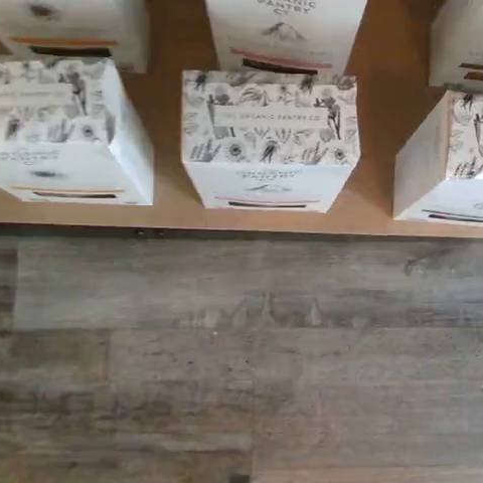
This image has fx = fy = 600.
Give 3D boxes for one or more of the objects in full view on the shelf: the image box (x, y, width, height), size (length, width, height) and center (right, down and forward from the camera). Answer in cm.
white patterned box: [182, 70, 178, 142]; [11.9, 6.5, 18.8]; [2.4, -6.8, 50.3] cm

